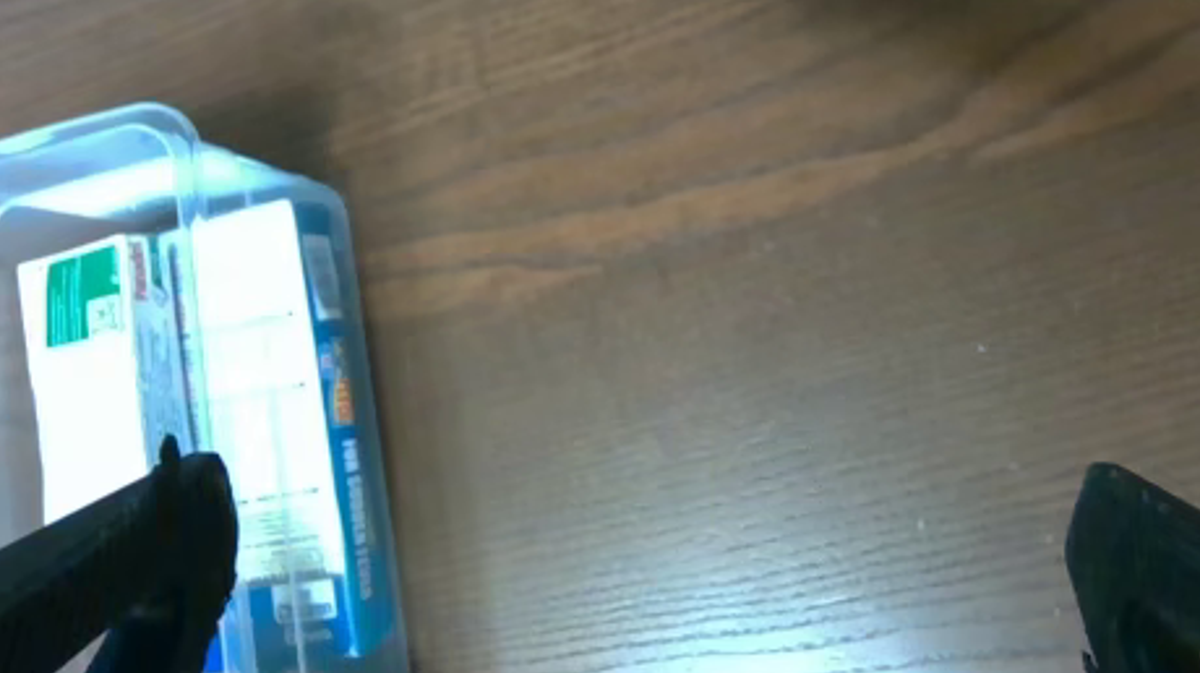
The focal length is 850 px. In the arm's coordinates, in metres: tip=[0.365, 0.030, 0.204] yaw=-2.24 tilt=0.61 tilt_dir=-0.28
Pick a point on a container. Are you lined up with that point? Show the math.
Container: pixel (110, 173)
Where the gripper would land, going straight down: (806, 394)
Gap right in the picture ~ -0.236 m
Gap up in the picture ~ 0.076 m
Picture right, in the arm's axes = (cos(yaw), sin(yaw)) = (cos(-2.24), sin(-2.24)) = (-0.620, -0.784)
Picture up, in the arm's axes = (-sin(yaw), cos(yaw)) = (0.784, -0.620)
Move = gap right * picture right + gap up * picture up = -0.236 * (-0.620, -0.784) + 0.076 * (0.784, -0.620) = (0.206, 0.138) m
Target = tip + move = (0.365, 0.030) + (0.206, 0.138) = (0.571, 0.168) m
Length of the move = sqrt(0.206**2 + 0.138**2) = 0.248 m
Lined up (within 0.02 m)? 0.248 >= 0.02, so no
